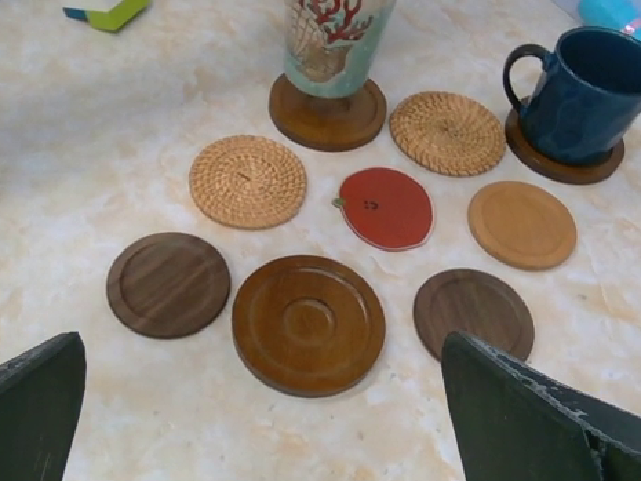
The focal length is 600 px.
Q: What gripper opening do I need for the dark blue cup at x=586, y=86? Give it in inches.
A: That'd be about 4 inches.
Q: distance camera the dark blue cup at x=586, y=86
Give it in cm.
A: I'd estimate 47 centimeters.
